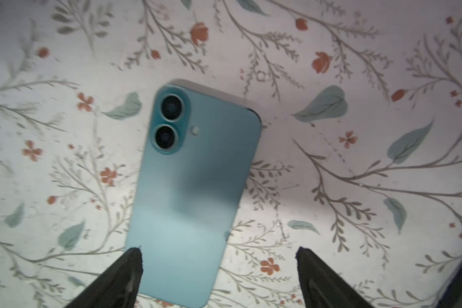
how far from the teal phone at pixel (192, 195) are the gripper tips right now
About 0.047 metres from the teal phone at pixel (192, 195).
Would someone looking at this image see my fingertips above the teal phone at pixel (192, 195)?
No.
